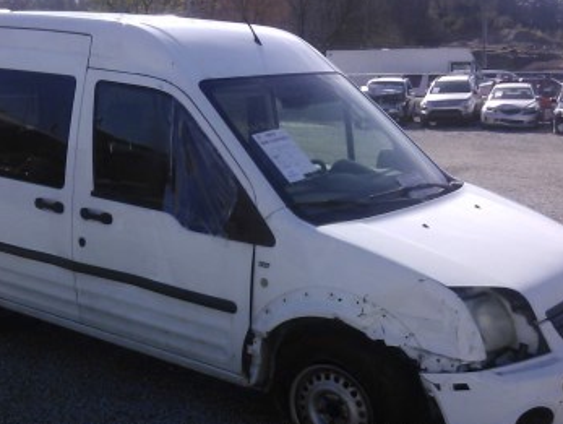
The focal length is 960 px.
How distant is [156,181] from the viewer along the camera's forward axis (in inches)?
200

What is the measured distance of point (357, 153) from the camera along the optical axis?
18.0 feet

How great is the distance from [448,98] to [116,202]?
2699 centimetres

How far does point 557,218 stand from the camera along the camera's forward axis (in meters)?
12.3

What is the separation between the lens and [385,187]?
17.3 feet

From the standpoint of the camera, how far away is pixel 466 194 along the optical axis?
221 inches

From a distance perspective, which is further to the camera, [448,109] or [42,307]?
[448,109]

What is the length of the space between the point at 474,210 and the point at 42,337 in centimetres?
313

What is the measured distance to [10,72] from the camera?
19.1 ft

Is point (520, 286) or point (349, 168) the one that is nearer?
point (520, 286)

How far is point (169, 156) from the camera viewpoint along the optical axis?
16.6 feet

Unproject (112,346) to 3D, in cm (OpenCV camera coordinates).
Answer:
(-113, 90, 633)

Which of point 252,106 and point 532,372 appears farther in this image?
point 252,106

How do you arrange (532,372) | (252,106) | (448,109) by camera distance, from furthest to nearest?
(448,109) → (252,106) → (532,372)

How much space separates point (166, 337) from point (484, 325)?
1.75m

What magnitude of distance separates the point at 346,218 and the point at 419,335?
76 centimetres

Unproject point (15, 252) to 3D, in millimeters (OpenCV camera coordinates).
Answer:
(-1624, 247, 5752)

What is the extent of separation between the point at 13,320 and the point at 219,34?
281cm

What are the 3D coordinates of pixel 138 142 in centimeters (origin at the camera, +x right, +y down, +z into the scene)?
(-78, -38, 519)

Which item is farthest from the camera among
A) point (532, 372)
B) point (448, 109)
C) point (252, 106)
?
point (448, 109)

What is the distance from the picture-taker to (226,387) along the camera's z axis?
5712 mm

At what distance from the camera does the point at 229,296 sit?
4826 mm

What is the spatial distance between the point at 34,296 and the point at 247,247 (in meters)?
1.71
